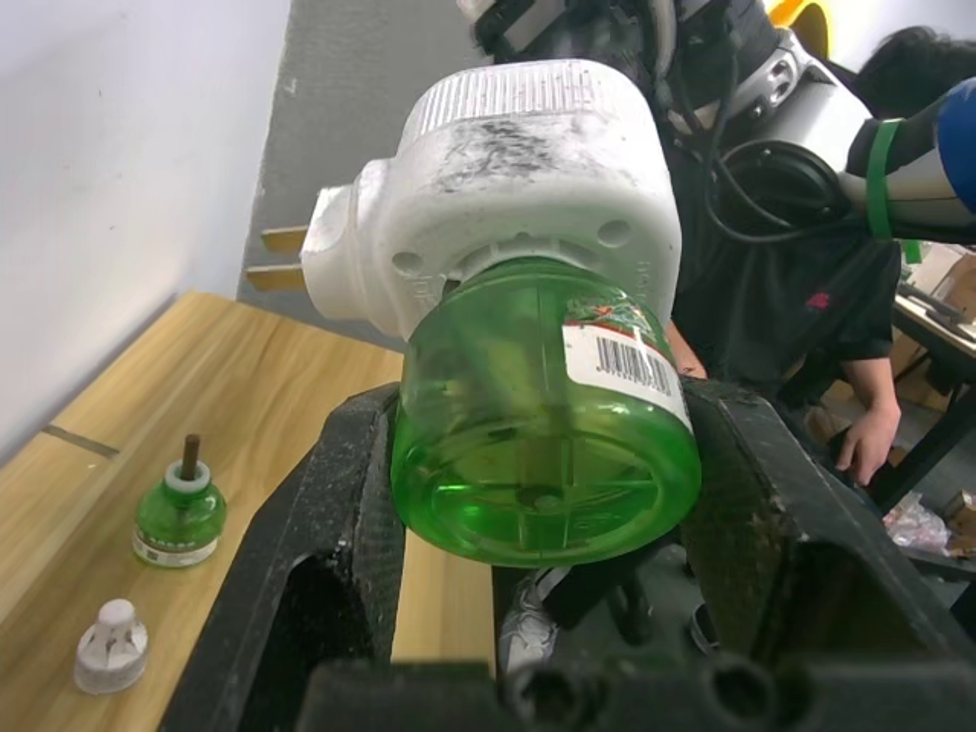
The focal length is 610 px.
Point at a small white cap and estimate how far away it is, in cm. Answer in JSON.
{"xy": [112, 645], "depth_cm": 24.2}
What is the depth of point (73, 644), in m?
0.26
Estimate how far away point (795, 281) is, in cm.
92.4
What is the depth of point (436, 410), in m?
0.08
